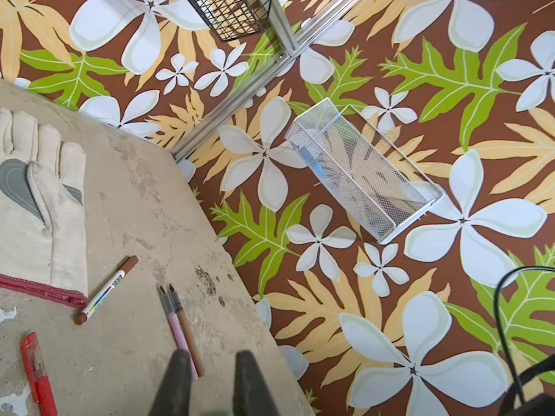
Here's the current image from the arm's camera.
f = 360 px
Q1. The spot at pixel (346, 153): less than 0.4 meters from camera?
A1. no

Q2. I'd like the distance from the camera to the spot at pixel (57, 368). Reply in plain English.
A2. The depth at the spot at pixel (57, 368) is 0.29 meters.

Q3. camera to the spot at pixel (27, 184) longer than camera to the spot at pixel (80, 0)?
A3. no

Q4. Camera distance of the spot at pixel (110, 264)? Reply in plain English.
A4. In camera coordinates, the spot at pixel (110, 264) has a depth of 0.43 meters.

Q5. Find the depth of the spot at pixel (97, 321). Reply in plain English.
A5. The distance between the camera and the spot at pixel (97, 321) comes out to 0.36 meters.

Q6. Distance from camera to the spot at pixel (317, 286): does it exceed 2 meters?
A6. no

